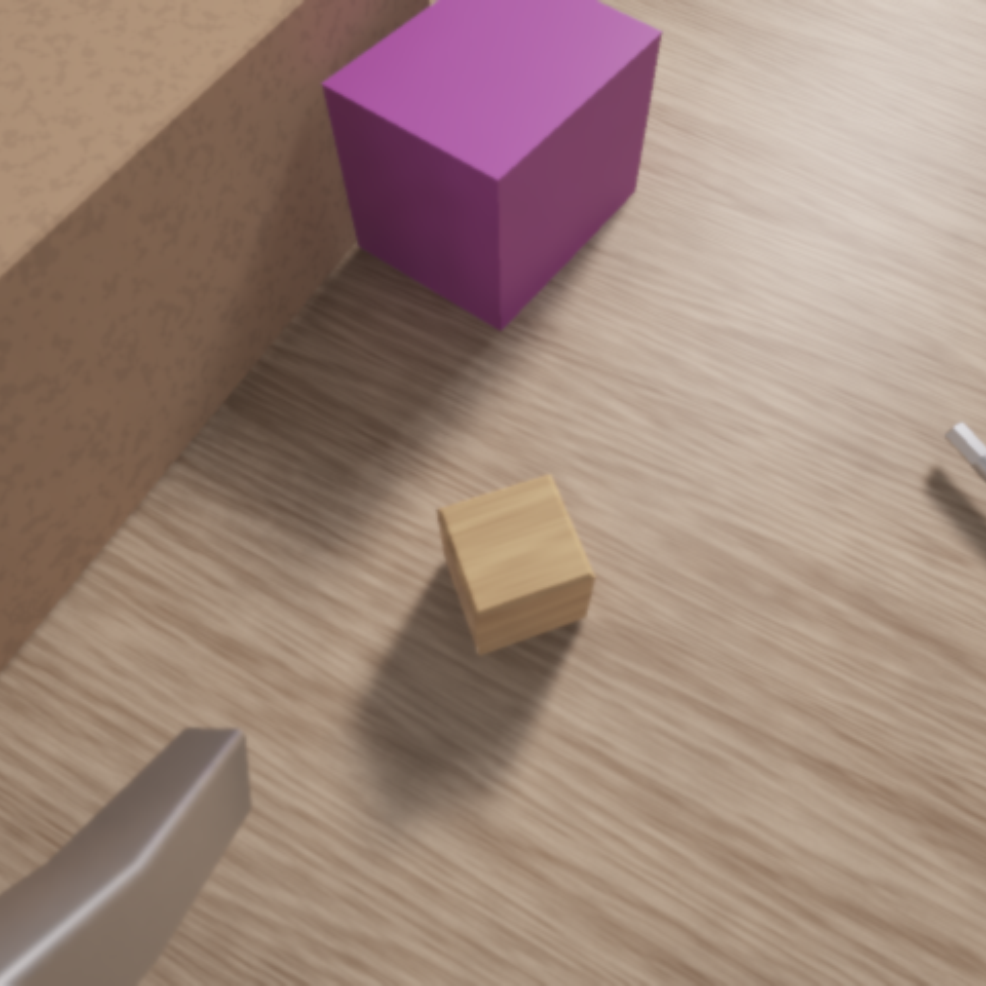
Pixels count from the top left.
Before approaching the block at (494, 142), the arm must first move 3cm left and 9cm up.
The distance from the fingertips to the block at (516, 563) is 6cm.
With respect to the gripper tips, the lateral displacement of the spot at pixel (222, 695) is 8cm left.
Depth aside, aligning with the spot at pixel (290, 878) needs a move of 6cm left and 5cm down.
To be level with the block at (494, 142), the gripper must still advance 10cm.
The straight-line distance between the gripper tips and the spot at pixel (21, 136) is 15cm.
